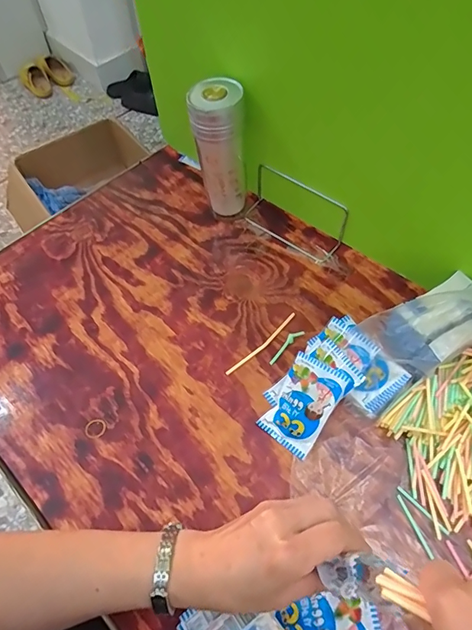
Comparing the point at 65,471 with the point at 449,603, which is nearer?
the point at 449,603

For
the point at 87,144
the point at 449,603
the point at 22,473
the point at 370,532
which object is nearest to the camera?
the point at 449,603

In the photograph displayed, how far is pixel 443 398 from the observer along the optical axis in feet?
1.584

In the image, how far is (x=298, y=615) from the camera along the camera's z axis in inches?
15.58

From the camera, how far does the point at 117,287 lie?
60.7 centimetres

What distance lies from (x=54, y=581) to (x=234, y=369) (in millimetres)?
292

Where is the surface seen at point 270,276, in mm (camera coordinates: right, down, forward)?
(49, -54, 605)

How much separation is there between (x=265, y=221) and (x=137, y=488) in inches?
16.54

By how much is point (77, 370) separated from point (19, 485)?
142 mm

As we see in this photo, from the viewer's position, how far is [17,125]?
5.552 feet

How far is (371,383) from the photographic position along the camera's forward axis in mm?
493

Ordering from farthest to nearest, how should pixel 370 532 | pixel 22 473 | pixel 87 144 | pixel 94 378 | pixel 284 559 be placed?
pixel 87 144, pixel 94 378, pixel 22 473, pixel 370 532, pixel 284 559

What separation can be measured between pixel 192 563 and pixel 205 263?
0.402 m

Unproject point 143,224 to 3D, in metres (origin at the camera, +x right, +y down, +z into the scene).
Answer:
(-0.142, -0.138, 0.658)

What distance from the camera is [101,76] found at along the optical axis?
1749mm

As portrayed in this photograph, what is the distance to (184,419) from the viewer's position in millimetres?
503

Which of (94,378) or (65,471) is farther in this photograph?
(94,378)

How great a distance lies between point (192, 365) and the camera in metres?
0.537

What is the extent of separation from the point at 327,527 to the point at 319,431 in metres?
0.178

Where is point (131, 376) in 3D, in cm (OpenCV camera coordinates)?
(-13.1, 7.7, 53.6)

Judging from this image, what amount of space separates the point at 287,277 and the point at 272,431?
21.9 cm

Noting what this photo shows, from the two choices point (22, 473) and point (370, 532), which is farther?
point (22, 473)

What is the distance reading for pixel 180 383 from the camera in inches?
20.77
